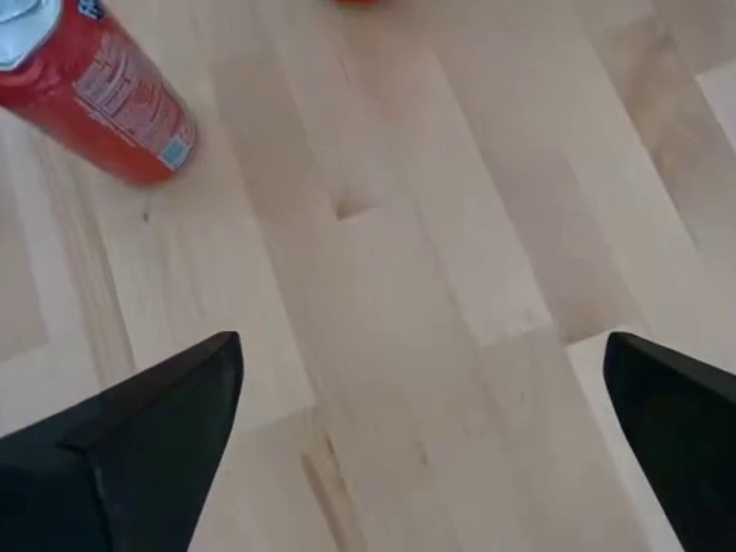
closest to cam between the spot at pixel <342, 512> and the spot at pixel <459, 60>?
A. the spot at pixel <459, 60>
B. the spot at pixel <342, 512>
B.
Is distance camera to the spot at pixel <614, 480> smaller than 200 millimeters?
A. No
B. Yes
A.
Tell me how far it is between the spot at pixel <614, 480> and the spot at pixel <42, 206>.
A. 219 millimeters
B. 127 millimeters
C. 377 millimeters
C.
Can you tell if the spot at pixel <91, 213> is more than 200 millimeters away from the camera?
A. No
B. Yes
B.
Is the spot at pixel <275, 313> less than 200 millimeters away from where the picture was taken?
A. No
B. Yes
A.
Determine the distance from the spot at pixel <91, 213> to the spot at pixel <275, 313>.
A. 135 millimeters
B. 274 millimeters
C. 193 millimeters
A.
